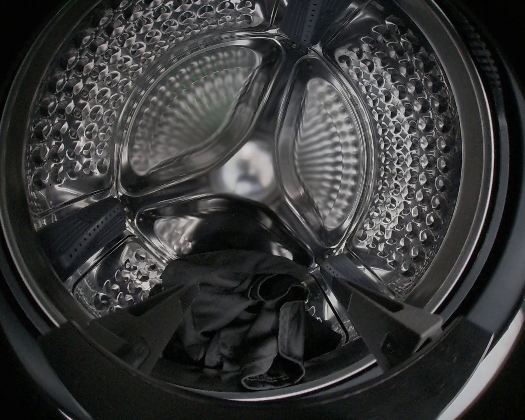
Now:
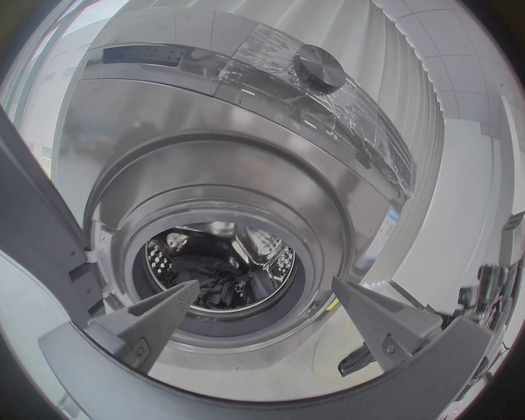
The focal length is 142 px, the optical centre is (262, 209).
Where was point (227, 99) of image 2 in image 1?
out of view
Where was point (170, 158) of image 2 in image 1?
out of view
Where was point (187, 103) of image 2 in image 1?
out of view
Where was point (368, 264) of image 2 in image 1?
out of view
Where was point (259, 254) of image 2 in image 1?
[328, 226]
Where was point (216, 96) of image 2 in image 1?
out of view
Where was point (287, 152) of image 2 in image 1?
out of view
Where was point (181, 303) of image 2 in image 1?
on the gripper
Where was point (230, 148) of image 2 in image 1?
out of view
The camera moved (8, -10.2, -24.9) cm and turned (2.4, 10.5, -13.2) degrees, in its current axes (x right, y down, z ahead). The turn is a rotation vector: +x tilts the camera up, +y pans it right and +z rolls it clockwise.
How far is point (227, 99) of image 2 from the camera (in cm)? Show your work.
Same point in image 1: out of view, so can't triangulate
Depth by eye ≈ 10.5 cm
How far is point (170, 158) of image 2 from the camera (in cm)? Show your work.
Same point in image 1: out of view, so can't triangulate
Depth by eye ≈ 11.8 cm
